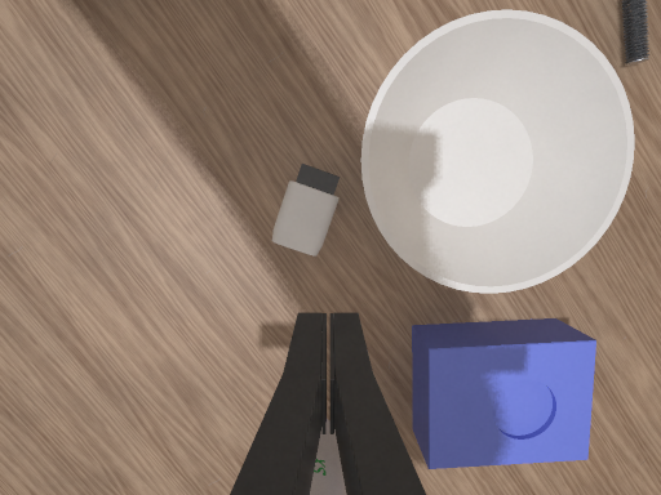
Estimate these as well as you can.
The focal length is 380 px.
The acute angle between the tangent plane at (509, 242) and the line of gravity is 39°.
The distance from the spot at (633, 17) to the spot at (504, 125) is 8 cm.
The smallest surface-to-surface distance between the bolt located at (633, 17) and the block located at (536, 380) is 14 cm.
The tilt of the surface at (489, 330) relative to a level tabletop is 90°.
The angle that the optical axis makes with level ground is 81°.
